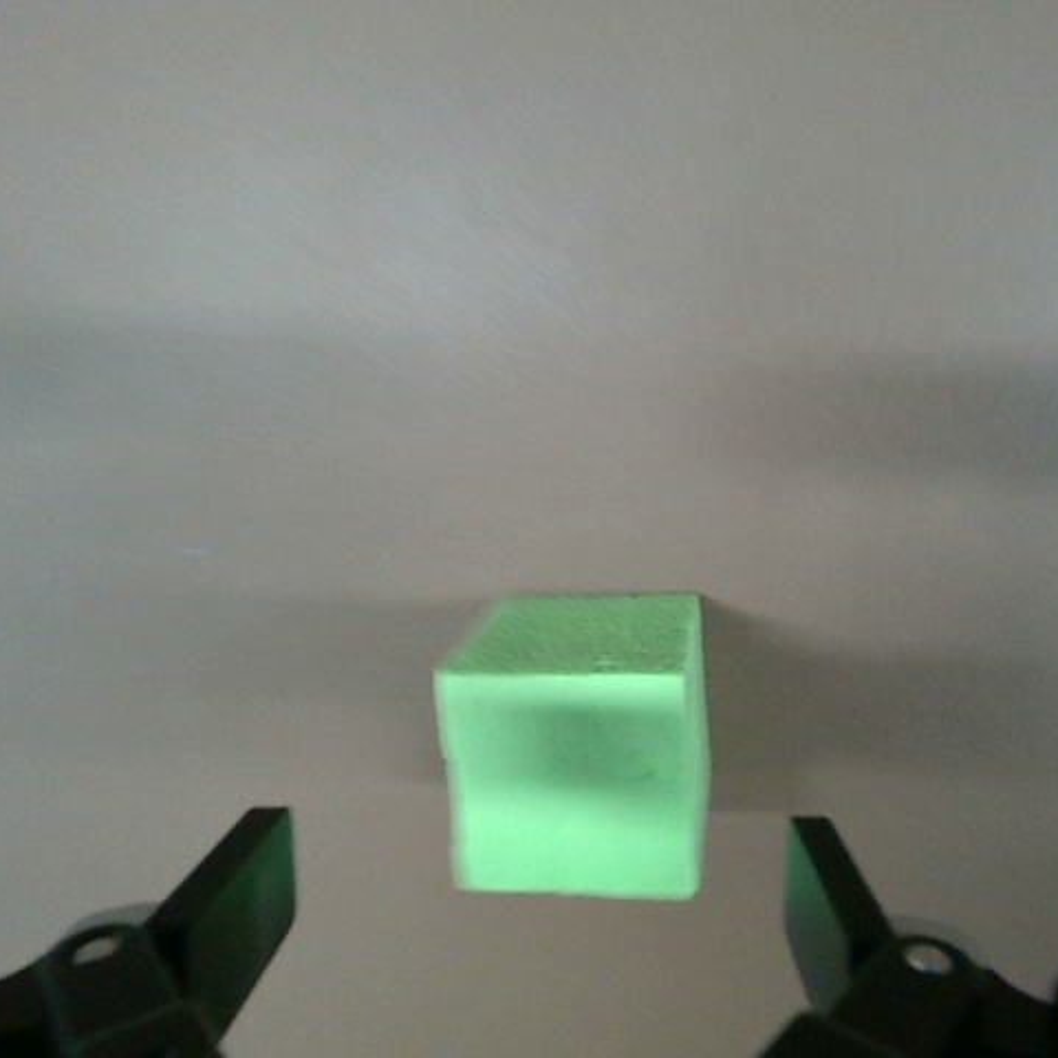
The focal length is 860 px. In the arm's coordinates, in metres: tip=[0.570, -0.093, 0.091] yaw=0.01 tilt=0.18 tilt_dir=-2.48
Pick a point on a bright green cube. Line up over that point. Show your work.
Bright green cube: at (571, 699)
Spot straight below the gripper: (576, 765)
Error right in the picture: about -0.001 m
Error up in the picture: about 0.016 m
Picture right, in the arm's axes = (cos(yaw), sin(yaw)) = (cos(0.01), sin(0.01)) = (1.000, 0.010)
Picture up, in the arm's axes = (-sin(yaw), cos(yaw)) = (-0.010, 1.000)
Move = error right * picture right + error up * picture up = -0.001 * (1.000, 0.010) + 0.016 * (-0.010, 1.000) = (-0.001, 0.016) m
New position = tip + move = (0.570, -0.093) + (-0.001, 0.016) = (0.569, -0.077) m
Length of the move = sqrt((-0.001)^2 + 0.016^2) = 0.016 m
Lined up to begin with (within 0.02 m)? 0.016 < 0.02, so yes
